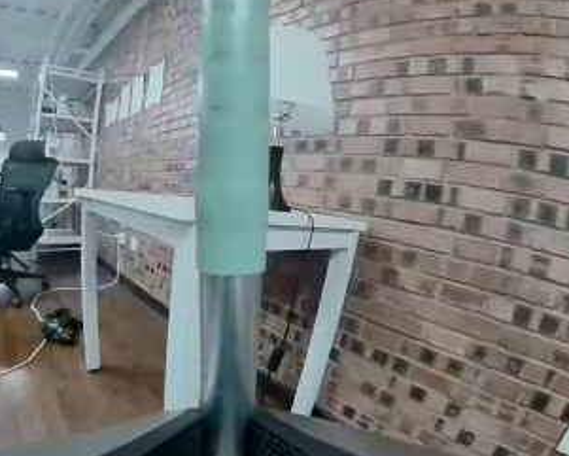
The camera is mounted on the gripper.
Need the farther of the surface at 399,415 and the surface at 14,93 from the camera. Reply in plain English.
=> The more distant is the surface at 14,93.
Is distance camera to the surface at 120,235 smaller than 1 m? Reply YES or NO.
=> NO.
How far is the surface at 106,263 from where the picture was taken? Reply in plain English.
=> Approximately 2.26 m.
